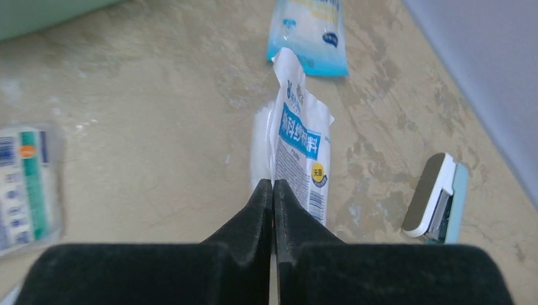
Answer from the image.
Quick sanity check: the spot at 514,215 more than 90 centimeters out from the camera?
[A] Yes
[B] No
Answer: B
The spot at 494,202 or the white sachet near 302,142, which one's closer?
[A] the white sachet near 302,142
[B] the spot at 494,202
Answer: A
How far into the scene is the spot at 537,65, counting from the camera?
[A] 15.2 centimeters
[B] 37.6 centimeters
[C] 23.9 centimeters
[D] 9.7 centimeters
Answer: B
am i right that the spot at 525,166 is further from camera than the spot at 17,76
[A] Yes
[B] No
Answer: A
Let me know the depth of the spot at 12,102.
[A] 102.7 centimeters
[B] 51.2 centimeters
[C] 205.9 centimeters
[D] 25.6 centimeters
Answer: D
How far into the scene is the spot at 382,79, counting from the camera?
[A] 22.4 centimeters
[B] 68.1 centimeters
[C] 12.9 centimeters
[D] 39.1 centimeters
Answer: D
